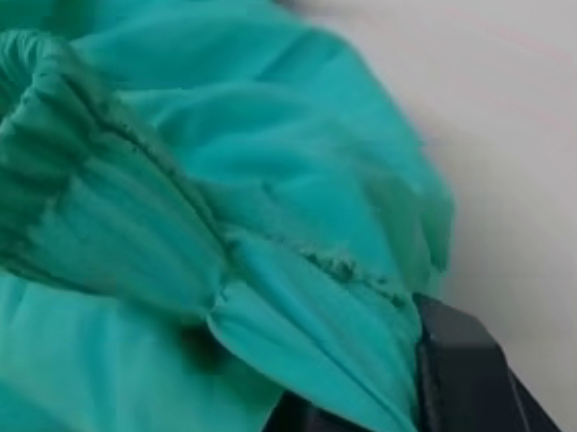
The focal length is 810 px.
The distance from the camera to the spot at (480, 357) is 74 mm.
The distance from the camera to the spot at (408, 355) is 76 mm.
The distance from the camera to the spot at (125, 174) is 80 mm.
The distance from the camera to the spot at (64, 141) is 77 mm.
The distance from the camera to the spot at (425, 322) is 78 mm.
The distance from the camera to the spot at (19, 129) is 74 mm.
